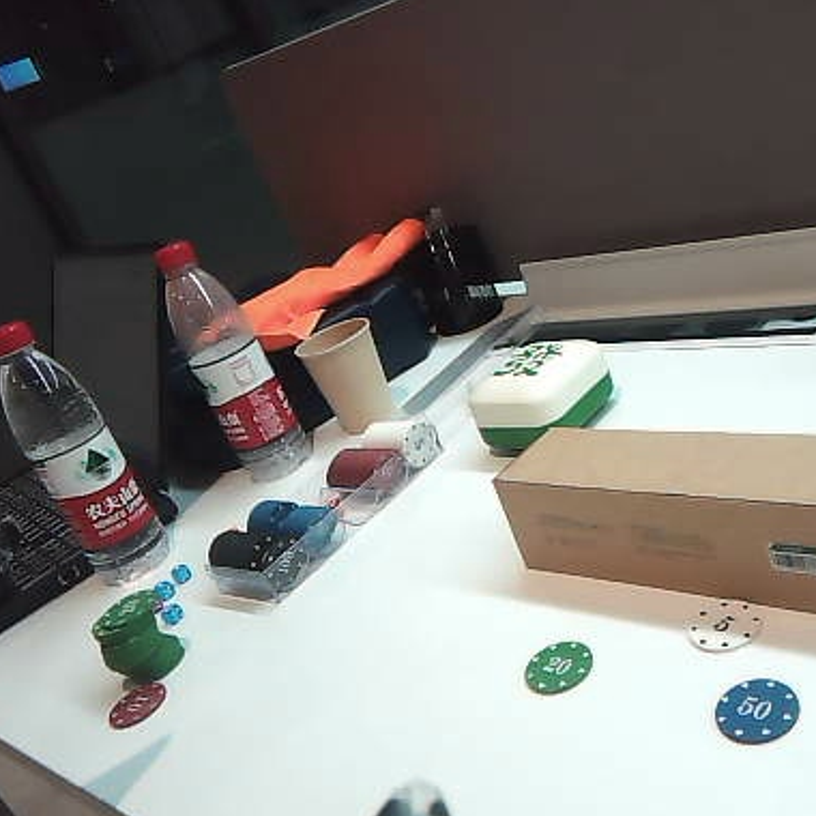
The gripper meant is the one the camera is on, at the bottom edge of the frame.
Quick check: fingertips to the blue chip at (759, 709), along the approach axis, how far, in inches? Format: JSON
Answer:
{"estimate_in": 10.0}
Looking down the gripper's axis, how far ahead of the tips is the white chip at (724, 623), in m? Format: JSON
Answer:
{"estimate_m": 0.319}
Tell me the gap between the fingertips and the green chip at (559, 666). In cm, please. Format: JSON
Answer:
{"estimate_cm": 44.1}
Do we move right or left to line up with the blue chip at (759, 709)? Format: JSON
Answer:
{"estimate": "right"}
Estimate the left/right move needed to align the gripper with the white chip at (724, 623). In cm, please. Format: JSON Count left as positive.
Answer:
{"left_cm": -11.6}
